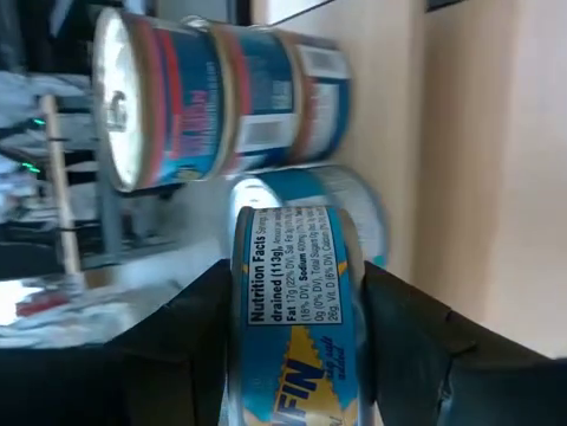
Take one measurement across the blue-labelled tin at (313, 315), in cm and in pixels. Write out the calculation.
True span ~ 2.9 cm
Opposite edges: (234, 315), (363, 315)
Span in the image = 363 - 234 = 129 px
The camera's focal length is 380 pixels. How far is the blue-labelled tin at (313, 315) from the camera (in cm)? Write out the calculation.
Depth = focal length * true span / span in the image = 380 * 2.9 / 129 = 8.5 cm
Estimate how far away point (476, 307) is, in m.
0.221
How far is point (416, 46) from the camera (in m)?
0.188
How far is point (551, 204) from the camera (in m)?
0.182
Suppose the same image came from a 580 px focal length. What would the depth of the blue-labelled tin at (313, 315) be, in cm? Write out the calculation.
Depth = focal length * true span / span in the image = 580 * 2.9 / 129 = 13.0 cm
